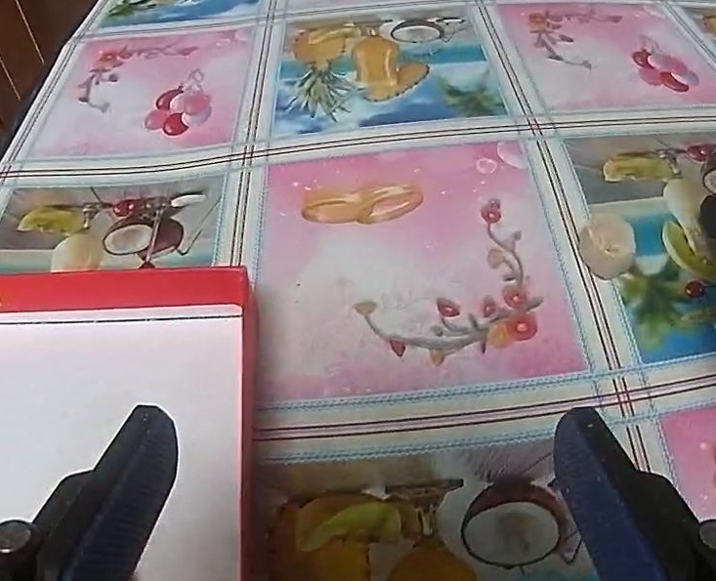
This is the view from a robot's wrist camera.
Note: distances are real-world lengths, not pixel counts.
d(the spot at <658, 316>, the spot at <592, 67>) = 17 cm
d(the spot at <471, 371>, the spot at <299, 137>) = 15 cm
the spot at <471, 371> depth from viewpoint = 21 cm
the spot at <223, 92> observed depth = 33 cm
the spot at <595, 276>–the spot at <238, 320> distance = 14 cm
